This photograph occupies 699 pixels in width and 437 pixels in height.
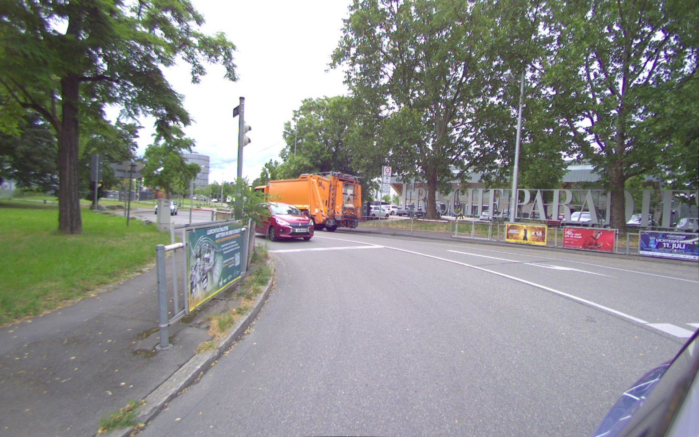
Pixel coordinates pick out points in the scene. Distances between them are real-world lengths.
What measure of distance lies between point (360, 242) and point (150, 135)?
55.0 metres

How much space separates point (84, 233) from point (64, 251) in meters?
3.52

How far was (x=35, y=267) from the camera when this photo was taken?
5478mm

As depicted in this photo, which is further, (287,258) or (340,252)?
(340,252)

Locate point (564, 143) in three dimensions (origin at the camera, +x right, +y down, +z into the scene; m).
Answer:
(12.84, -3.99, 21.09)

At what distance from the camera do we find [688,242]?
13.2 metres

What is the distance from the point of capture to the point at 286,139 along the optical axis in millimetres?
42423

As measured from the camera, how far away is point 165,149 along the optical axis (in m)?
56.5

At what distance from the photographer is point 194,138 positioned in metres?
60.4

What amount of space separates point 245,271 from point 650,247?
614 inches

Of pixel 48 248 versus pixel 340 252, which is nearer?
pixel 48 248

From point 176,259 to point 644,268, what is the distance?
11.2 meters

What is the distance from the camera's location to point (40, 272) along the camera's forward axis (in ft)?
17.0

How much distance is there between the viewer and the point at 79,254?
6657mm

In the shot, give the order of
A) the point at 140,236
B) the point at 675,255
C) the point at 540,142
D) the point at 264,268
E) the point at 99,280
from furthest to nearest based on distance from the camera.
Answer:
the point at 540,142, the point at 675,255, the point at 140,236, the point at 264,268, the point at 99,280

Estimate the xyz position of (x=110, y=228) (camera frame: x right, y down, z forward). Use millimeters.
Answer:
(-7526, 431, 11614)

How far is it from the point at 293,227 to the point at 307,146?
83.2ft

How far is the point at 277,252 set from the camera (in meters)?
10.5

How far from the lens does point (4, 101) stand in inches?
404

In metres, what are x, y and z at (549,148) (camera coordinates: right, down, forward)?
(10.36, -3.24, 18.31)

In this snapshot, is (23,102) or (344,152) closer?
(23,102)

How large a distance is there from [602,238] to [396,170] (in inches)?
690

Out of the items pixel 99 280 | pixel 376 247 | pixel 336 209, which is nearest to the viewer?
pixel 99 280
